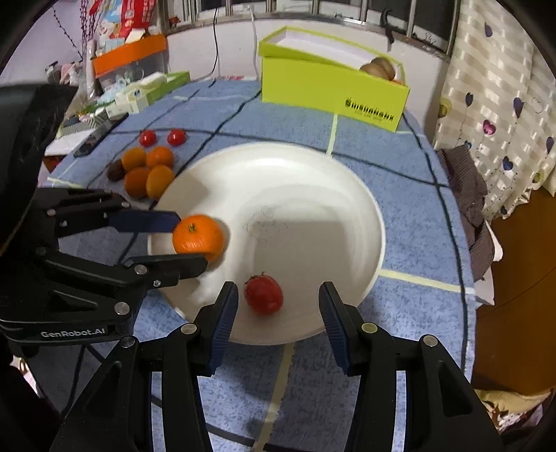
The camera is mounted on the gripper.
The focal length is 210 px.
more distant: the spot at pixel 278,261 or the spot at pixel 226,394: The spot at pixel 278,261
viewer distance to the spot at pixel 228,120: 31 centimetres
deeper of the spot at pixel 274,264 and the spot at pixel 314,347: The spot at pixel 274,264
